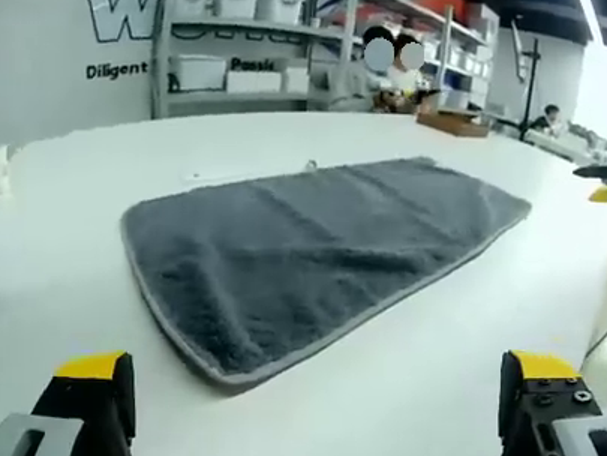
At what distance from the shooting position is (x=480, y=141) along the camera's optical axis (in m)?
1.267

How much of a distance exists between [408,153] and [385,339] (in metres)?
0.695

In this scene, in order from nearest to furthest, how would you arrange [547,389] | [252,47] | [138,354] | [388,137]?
[547,389] → [138,354] → [388,137] → [252,47]

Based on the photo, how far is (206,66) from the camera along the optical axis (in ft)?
6.907

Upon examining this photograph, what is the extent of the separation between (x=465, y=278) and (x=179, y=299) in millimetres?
312

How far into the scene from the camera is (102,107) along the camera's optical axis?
6.921 feet

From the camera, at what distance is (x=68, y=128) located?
1.997 meters

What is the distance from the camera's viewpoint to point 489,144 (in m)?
1.235

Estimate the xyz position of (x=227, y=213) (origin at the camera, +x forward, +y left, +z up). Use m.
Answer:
(0.415, 0.102, 0.019)

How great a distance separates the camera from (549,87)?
419.7 cm

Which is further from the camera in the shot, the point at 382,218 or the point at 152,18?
the point at 152,18

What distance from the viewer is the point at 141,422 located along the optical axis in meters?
0.161

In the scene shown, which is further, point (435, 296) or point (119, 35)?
point (119, 35)

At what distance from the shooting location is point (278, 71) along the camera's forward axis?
2.697 meters

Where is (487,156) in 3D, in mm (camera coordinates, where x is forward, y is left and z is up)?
(999, -671, 257)

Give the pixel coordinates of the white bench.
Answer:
(24, 308)

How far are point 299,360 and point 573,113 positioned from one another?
643.8cm

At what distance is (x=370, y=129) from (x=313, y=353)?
1012 millimetres
